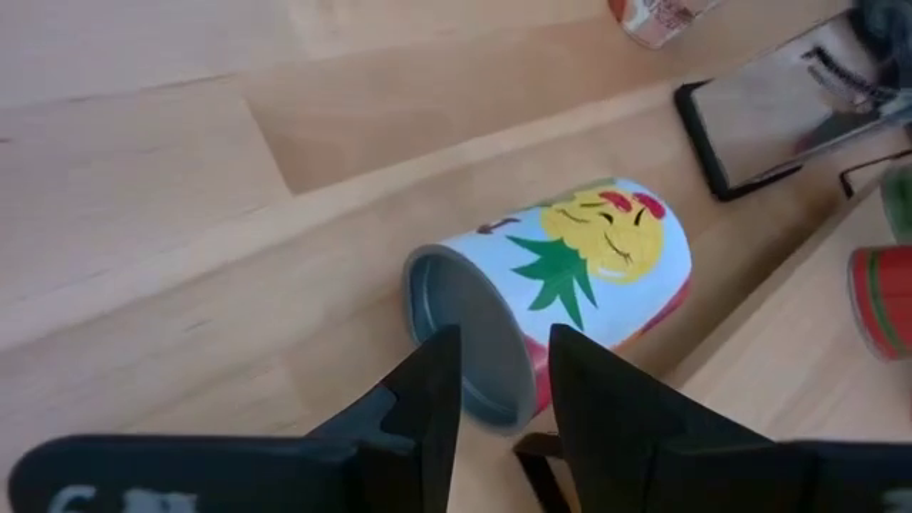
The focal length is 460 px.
To line the hand up with the colourful fruit-labelled tin @ 577,262, how far left or right, and how far up or down?

right 2.5 cm and up 0.8 cm

Estimate the camera's range to the colourful fruit-labelled tin @ 577,262.

13.7 cm

